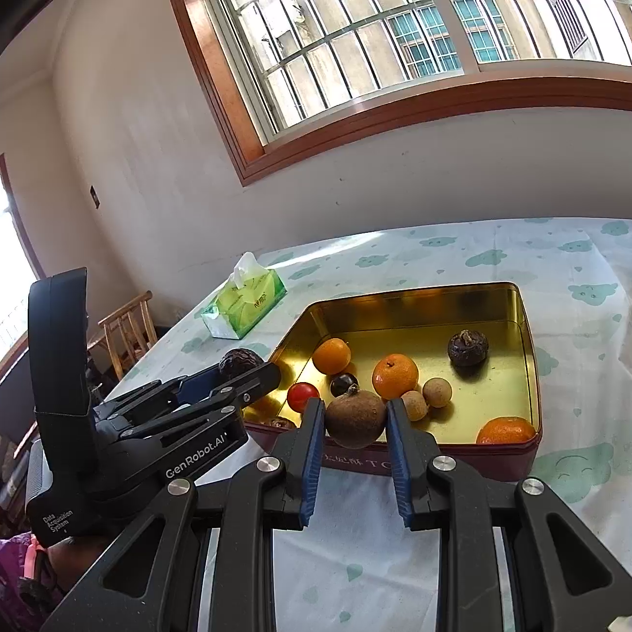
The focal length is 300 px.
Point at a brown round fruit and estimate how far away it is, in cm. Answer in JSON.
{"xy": [355, 417], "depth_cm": 10.9}
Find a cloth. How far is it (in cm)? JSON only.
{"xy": [608, 387], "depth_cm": 17.2}
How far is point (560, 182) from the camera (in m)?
0.46
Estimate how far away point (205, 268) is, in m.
1.31
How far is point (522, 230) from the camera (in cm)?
44.0
